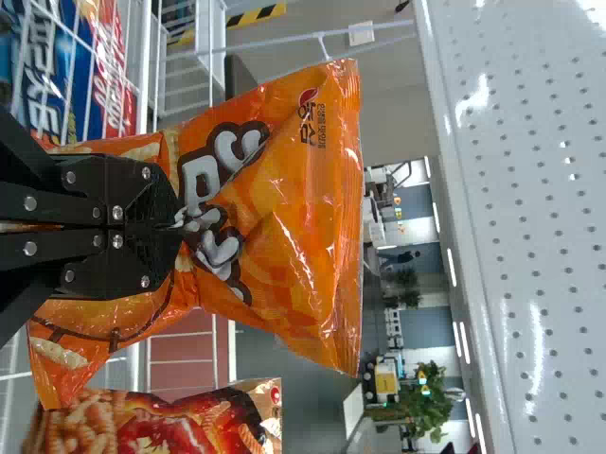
Operator: Which is the closer of the two, point (576,126) or point (83,433)?
Robot: point (83,433)
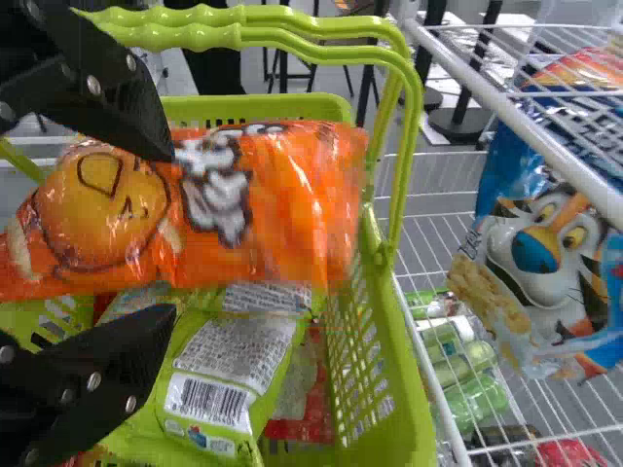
Operator: Which is the closer of the two, point (479,359) or point (271,90)?
Robot: point (479,359)
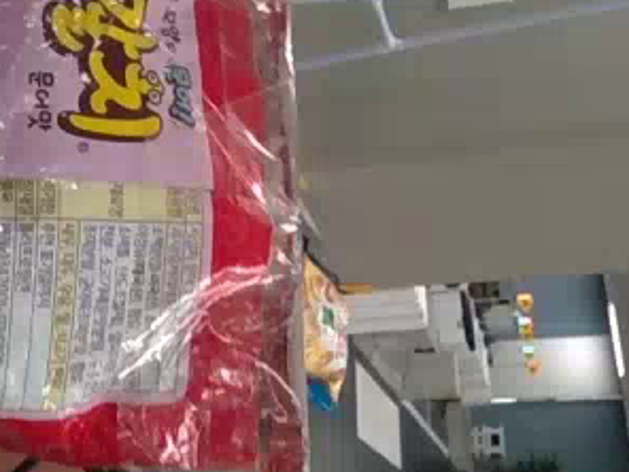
Operator: Which is the closer of the two, point (35,449) or point (485,3)?
Robot: point (35,449)
